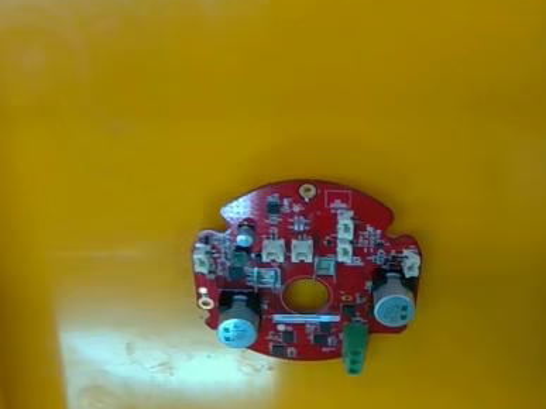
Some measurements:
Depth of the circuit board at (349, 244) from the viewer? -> 212 millimeters
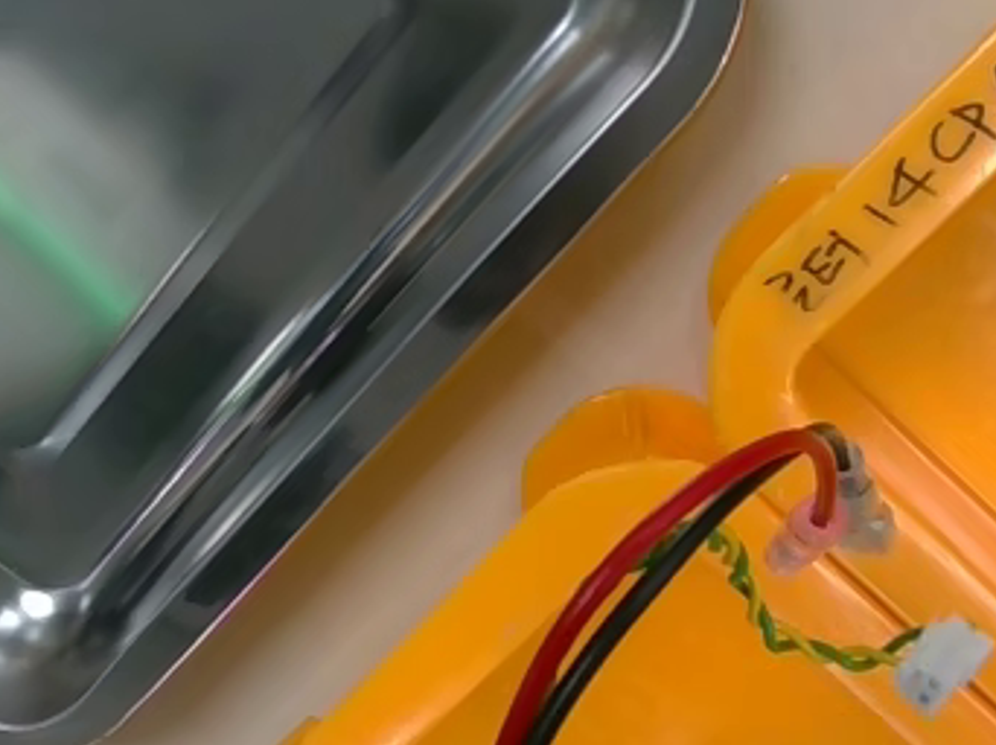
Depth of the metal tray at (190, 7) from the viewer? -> 233 millimeters
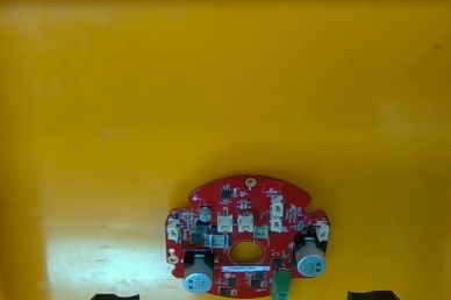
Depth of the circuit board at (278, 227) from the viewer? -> 251 millimeters
